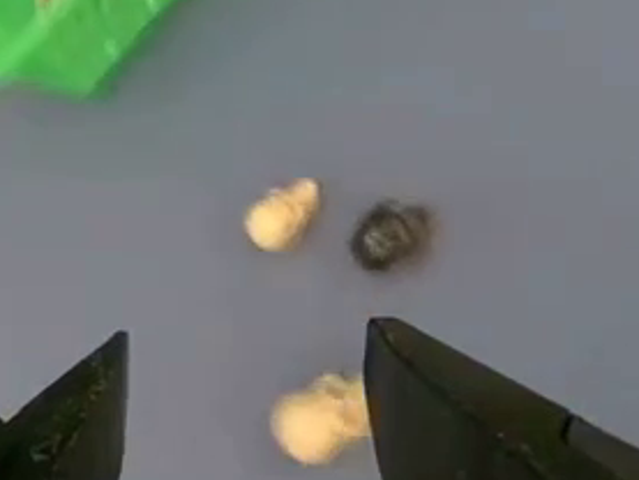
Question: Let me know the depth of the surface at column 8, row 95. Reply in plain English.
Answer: Measured from the camera, the surface at column 8, row 95 is 0.265 m away.

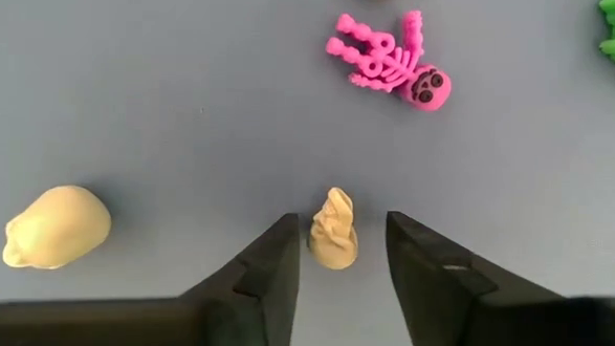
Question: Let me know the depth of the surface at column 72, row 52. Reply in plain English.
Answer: Measured from the camera, the surface at column 72, row 52 is 0.090 m away.

